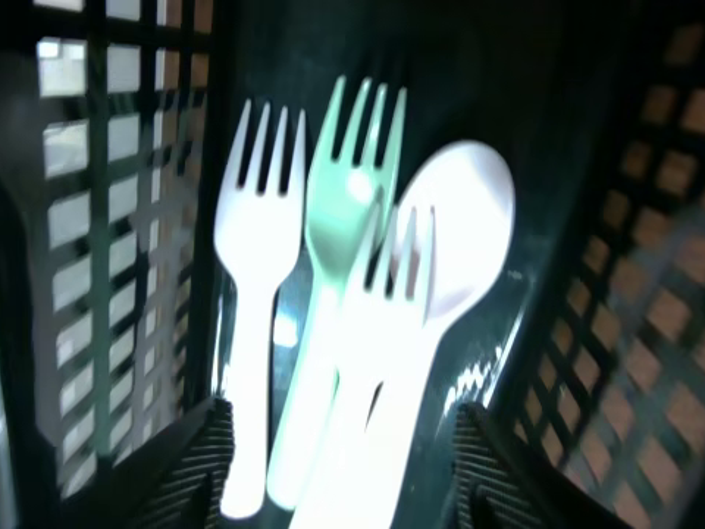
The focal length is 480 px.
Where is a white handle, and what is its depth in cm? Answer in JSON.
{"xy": [307, 406], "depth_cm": 16.2}
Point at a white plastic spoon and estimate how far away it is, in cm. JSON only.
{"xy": [460, 185], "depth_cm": 12.6}
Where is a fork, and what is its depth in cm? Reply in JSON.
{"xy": [259, 218], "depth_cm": 14.0}
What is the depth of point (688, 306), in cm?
8.7
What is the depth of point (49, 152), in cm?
7.6
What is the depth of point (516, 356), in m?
0.153
